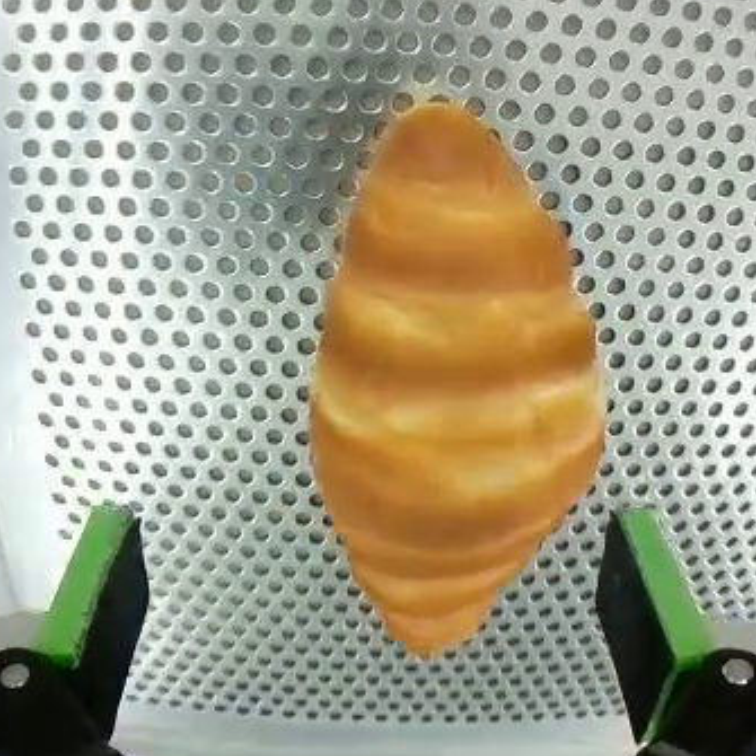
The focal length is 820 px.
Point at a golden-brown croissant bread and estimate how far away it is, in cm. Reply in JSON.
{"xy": [456, 405], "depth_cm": 16.3}
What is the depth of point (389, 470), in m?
0.168
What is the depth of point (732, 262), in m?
0.196
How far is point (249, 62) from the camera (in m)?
0.179
